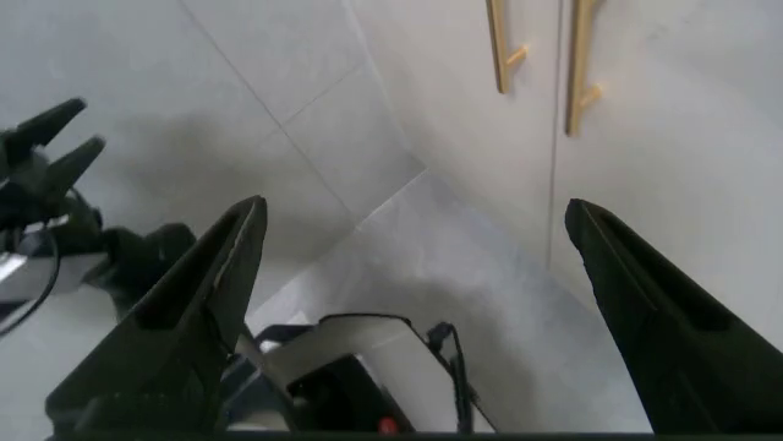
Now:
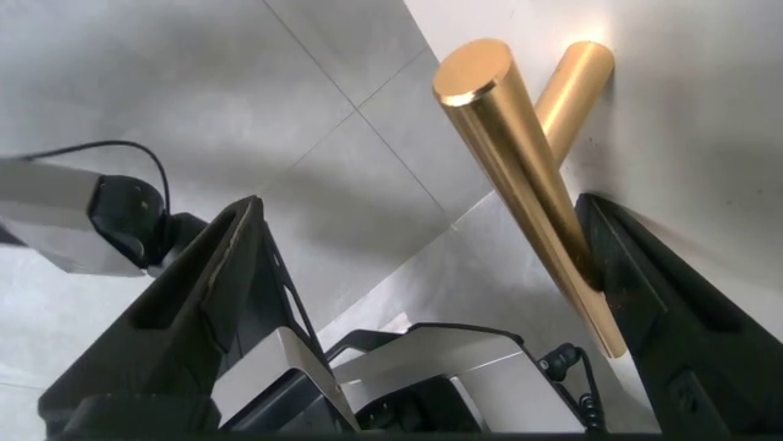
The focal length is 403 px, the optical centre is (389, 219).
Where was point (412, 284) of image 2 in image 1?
[322, 281]
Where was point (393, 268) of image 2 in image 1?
[303, 268]
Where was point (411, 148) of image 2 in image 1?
[325, 162]
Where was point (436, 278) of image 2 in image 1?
[343, 274]
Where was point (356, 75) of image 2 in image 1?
[282, 99]
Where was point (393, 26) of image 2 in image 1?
[314, 62]
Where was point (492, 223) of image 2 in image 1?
[390, 225]
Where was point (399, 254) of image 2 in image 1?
[310, 254]
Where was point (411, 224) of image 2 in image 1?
[322, 227]
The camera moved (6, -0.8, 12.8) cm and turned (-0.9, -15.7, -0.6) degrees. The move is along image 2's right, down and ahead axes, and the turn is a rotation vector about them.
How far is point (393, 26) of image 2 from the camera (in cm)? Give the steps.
Same point in image 1: (314, 62)
Lens distortion: small
With the camera's turn undone = (314, 62) rotated by (0.9, 15.7, 0.6) degrees = (427, 56)
Shift in x = 427 - 393 = 34 px
Pixels from centre = 427 - 389 = 38 px
Depth = (focal length × move right - pixels from centre × move ahead) / shift = (403 × 6 - 38 × 12.8) / 34 = (2418 - 486.4) / 34 = 1931.6 / 34 = 56.8 cm
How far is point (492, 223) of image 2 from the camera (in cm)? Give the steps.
Same point in image 1: (390, 225)
Lens distortion: small
With the camera's turn undone = (390, 225) rotated by (0.9, 15.7, 0.6) degrees = (503, 219)
Shift in x = 503 - 492 = 11 px
Pixels from centre = 503 - 389 = 114 px
Depth = (focal length × move right - pixels from centre × move ahead) / shift = (403 × 6 - 114 × 12.8) / 11 = (2418 - 1459.2) / 11 = 958.8 / 11 = 87.2 cm
